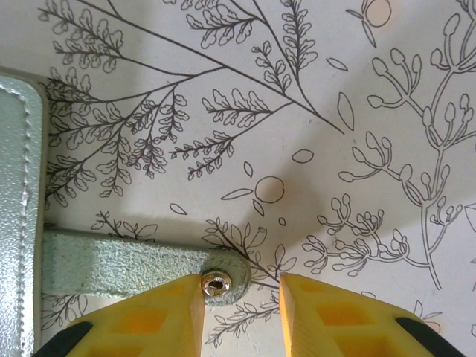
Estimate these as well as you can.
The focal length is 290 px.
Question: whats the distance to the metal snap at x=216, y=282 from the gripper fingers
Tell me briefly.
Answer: The distance from the fingertips to the metal snap at x=216, y=282 is 0.4 in.

